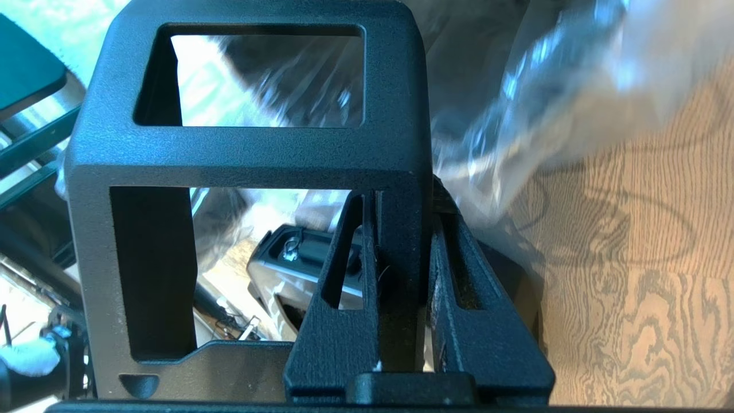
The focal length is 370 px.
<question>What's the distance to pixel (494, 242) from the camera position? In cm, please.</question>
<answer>64.1 cm</answer>
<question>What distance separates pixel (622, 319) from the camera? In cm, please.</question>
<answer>62.6 cm</answer>
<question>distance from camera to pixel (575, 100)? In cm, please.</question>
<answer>40.9 cm</answer>
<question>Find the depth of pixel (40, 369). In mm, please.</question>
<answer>476 mm</answer>
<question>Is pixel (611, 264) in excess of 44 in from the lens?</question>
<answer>no</answer>
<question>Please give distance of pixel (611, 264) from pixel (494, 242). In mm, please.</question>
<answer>176 mm</answer>
